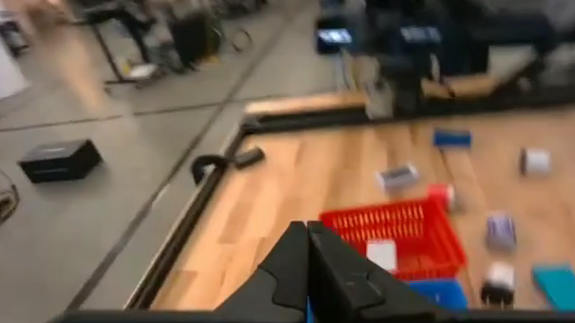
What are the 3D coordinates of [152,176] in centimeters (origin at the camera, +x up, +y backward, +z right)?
(-10.6, -240.1, -93.9)

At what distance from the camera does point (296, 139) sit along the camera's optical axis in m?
0.76

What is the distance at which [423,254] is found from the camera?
44.9 cm

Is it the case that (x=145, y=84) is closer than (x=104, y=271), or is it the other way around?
(x=104, y=271)

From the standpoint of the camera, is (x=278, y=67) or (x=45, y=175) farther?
(x=278, y=67)

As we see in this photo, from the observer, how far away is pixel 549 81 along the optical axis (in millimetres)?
707

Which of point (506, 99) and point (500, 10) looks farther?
point (500, 10)

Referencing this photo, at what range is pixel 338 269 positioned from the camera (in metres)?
0.07

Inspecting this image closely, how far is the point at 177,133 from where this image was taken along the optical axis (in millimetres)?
2897

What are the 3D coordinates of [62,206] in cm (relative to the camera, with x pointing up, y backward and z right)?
(-31.4, -234.3, -156.3)

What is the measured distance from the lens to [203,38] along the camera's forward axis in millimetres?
4071

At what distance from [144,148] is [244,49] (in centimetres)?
214.1

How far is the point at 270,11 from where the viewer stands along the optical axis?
525.2 centimetres

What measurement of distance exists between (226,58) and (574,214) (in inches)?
164.23

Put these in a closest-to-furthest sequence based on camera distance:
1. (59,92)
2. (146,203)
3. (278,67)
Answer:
(146,203)
(278,67)
(59,92)

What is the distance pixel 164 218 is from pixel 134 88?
105.58 inches

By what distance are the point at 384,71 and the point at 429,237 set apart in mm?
375

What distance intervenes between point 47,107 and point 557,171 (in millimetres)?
4987

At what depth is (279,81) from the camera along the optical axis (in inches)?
129.95

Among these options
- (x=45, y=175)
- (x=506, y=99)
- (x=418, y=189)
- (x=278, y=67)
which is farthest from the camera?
(x=278, y=67)

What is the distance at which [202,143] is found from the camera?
8.739 ft

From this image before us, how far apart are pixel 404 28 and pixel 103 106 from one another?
4013mm

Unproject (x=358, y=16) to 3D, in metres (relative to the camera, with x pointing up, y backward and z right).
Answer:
(0.207, -0.511, 0.101)
